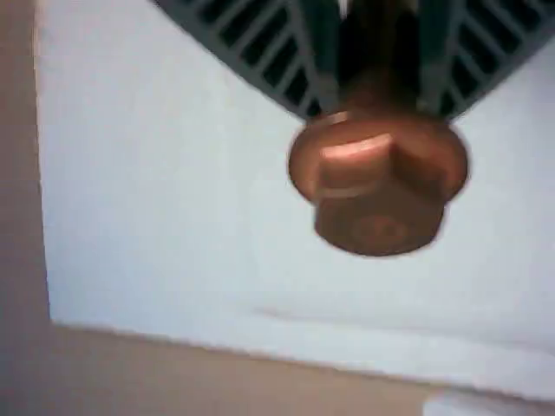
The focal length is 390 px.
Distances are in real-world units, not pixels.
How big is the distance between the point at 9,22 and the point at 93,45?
6.5 cm

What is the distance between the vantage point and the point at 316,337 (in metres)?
0.326

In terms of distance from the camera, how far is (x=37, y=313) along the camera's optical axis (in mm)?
272

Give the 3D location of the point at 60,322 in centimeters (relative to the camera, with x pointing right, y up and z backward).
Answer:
(-15.2, -8.0, -27.6)

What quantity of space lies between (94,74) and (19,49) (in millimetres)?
57

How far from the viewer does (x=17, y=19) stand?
0.294 metres

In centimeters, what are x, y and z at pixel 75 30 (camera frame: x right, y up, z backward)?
(-15.3, 13.4, -29.8)

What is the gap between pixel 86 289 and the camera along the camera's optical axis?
28.4 centimetres

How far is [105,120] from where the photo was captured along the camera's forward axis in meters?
0.301

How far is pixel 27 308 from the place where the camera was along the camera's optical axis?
0.271m

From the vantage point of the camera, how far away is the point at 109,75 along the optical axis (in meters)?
0.301

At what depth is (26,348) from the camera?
0.266 meters

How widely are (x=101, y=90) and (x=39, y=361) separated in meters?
0.200

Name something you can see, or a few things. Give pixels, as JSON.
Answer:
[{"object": "copper bolt", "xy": [376, 183]}]
